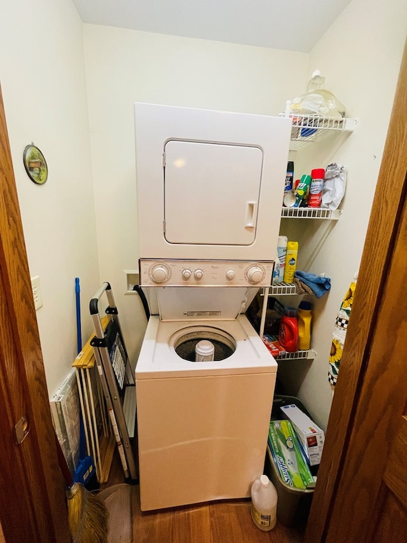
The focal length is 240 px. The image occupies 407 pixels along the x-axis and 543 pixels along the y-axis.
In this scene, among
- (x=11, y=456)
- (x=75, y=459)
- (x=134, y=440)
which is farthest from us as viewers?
(x=134, y=440)

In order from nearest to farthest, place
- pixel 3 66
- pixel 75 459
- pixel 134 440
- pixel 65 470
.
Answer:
pixel 3 66 → pixel 65 470 → pixel 75 459 → pixel 134 440

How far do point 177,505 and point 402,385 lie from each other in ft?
4.58

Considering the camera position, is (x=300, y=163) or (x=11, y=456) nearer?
(x=11, y=456)

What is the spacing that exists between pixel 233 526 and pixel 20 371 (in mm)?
1458

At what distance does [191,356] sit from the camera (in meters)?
1.49

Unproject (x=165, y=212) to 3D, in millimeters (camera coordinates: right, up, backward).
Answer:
(-170, 266, -1062)

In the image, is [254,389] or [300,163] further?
[300,163]

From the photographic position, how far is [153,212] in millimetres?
1055

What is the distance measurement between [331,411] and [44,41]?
1.92 m

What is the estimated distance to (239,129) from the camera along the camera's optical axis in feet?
3.34

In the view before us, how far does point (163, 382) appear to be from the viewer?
1.06 meters

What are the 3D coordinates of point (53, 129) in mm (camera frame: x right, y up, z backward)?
(-728, 686, -1145)

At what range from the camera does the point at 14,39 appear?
867 mm

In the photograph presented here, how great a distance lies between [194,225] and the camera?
1.09m

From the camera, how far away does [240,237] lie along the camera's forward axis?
1139 mm

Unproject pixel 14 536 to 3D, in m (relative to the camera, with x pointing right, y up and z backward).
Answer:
(-0.50, -0.70, -0.62)

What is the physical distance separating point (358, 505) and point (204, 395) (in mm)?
630

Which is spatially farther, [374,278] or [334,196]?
[334,196]

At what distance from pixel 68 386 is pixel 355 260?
1665mm

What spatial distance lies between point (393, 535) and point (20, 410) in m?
1.06

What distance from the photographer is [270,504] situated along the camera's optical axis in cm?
123

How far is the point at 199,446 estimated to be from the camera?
120cm
